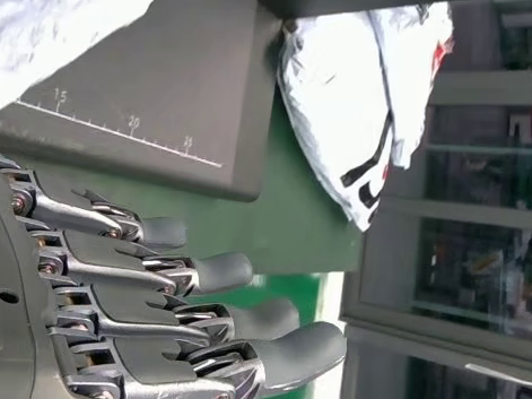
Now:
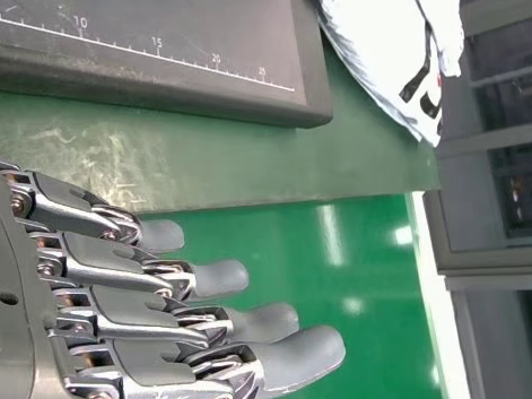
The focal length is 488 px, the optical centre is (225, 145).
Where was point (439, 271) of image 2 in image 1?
[342, 318]
